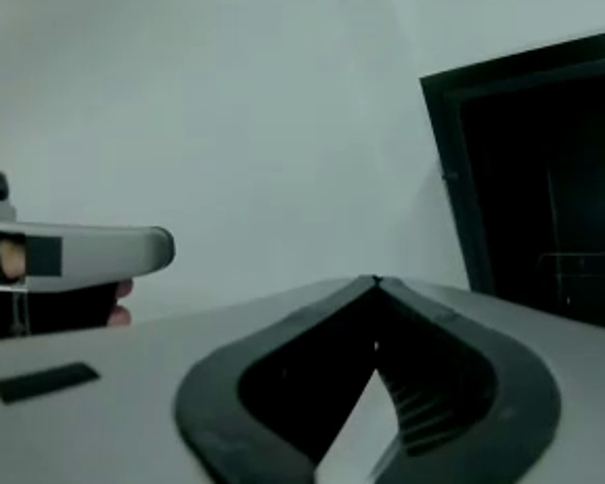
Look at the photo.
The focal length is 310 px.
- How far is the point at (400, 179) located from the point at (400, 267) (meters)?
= 0.239
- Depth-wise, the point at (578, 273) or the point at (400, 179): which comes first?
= point at (578, 273)
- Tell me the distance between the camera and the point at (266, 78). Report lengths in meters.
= 0.547
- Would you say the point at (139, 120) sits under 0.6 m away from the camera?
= yes
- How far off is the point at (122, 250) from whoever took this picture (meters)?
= 0.169
